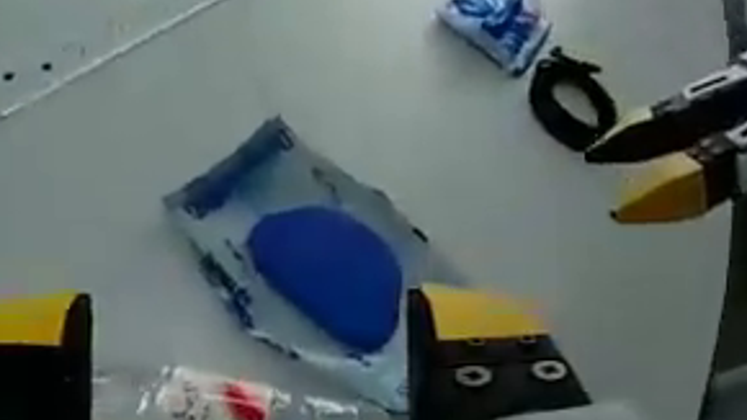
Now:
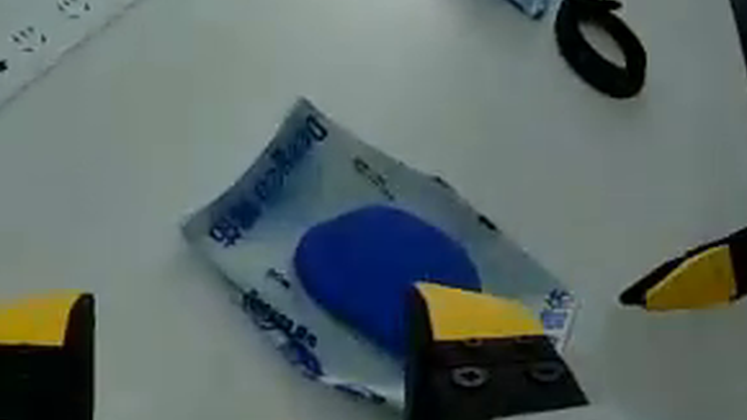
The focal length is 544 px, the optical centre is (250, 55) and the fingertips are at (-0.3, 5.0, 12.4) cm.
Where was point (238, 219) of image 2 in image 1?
[208, 199]
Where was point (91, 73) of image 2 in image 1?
[119, 81]
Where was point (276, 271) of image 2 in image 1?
[232, 243]
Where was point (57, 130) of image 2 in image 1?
[82, 119]
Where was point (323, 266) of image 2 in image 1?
[270, 246]
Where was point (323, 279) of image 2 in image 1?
[268, 256]
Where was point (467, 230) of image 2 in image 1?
[400, 238]
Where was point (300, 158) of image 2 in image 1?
[266, 161]
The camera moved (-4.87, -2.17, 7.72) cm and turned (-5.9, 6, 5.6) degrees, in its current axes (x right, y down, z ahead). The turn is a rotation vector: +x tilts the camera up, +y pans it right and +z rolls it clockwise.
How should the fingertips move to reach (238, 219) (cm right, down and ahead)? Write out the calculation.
Match in image 1: (208, 199)
Lens distortion: small
With the camera's turn undone = (208, 199) rotated by (5.9, -6, -5.6) degrees = (163, 148)
Disparity in x = 163 - 238 = -75 px
Pixels from centre = 163 - 250 = -87 px
Depth = (focal length * move right - pixels from centre * move ahead) / disparity = (544 * (-4.87) - (-87) * 7.72) / (-75) = (-2649.28 - (-671.64)) / (-75) = -1977.64 / (-75) = 26.4 cm
Right of the camera ~ -0.6 cm
Down from the camera ~ 8.2 cm
Offset = (right, down, depth) - fingertips = (-0.6, 8.2, 26.4) - (-0.3, 5.0, 12.4) = (-0.3, 3.2, 14.0) cm
Between the fingers? no
